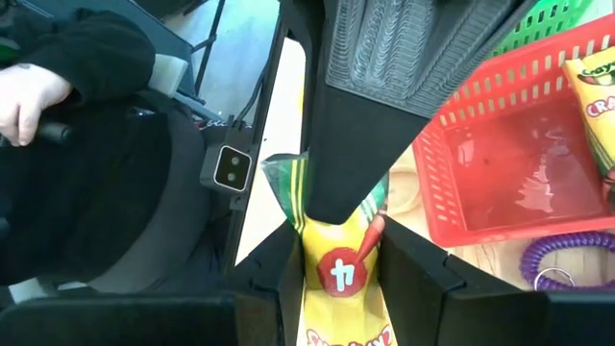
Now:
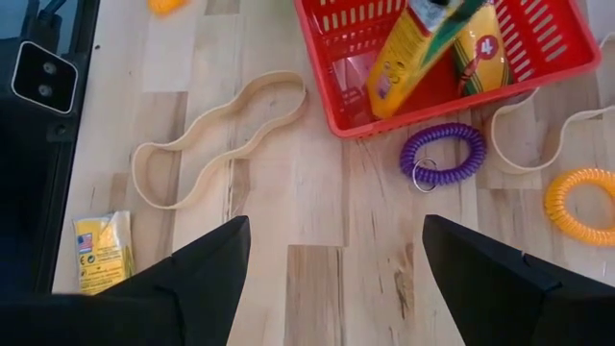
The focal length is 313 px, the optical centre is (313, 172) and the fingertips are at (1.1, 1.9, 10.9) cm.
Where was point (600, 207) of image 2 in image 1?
out of view
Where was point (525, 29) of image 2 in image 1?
out of view
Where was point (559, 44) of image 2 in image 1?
out of view
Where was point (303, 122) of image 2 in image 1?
[418, 212]
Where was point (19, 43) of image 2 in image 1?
[220, 147]
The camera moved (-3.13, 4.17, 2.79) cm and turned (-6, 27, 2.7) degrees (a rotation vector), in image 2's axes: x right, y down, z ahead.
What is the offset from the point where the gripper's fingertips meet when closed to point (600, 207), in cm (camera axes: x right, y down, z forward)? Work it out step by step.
Match in image 1: out of view, so can't triangulate
Depth ≈ 20.5 cm
Right of the camera ≈ 19.0 cm
Down from the camera ≈ 2.3 cm
From the fingertips = (right, down, depth) − fingertips = (19.0, 2.3, 20.5) − (1.1, 1.9, 10.9) = (17.9, 0.4, 9.6) cm
Between the fingers? no
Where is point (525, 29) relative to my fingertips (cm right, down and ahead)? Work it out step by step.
Match in image 1: out of view, so can't triangulate
Depth ≈ 20.4 cm
Right of the camera ≈ 14.0 cm
Down from the camera ≈ -9.5 cm
From the fingertips = (right, down, depth) − fingertips = (14.0, -9.5, 20.4) − (1.1, 1.9, 10.9) = (12.9, -11.4, 9.5) cm
Between the fingers? no
